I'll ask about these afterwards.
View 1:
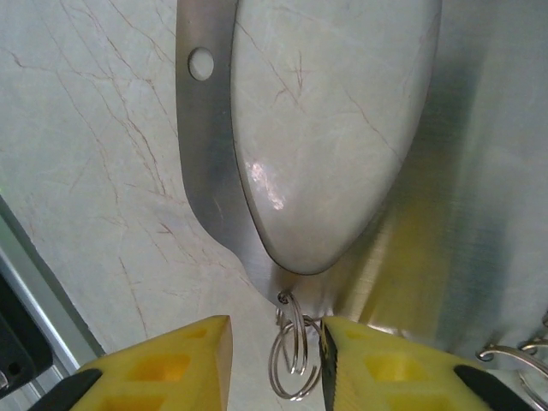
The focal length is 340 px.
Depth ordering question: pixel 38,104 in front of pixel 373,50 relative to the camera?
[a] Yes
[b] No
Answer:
b
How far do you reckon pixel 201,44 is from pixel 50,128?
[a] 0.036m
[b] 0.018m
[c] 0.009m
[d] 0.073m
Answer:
d
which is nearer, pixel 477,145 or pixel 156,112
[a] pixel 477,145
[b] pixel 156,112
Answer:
a
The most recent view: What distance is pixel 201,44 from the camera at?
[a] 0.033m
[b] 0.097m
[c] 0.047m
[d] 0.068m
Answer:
b
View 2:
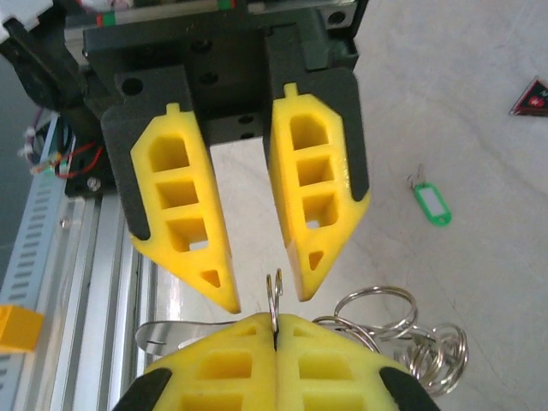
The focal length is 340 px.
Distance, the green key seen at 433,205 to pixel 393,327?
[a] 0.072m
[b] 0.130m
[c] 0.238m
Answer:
b
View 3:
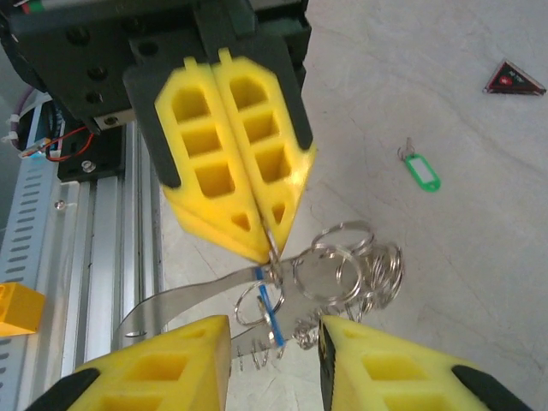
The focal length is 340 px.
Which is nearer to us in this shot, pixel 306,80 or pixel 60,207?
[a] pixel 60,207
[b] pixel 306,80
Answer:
a
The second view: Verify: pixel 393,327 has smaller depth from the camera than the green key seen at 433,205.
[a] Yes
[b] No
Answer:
a
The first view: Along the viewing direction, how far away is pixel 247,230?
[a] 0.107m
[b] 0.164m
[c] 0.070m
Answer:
a
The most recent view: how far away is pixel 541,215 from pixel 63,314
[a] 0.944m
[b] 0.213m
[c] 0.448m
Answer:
c
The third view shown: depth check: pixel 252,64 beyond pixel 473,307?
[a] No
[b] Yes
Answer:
a
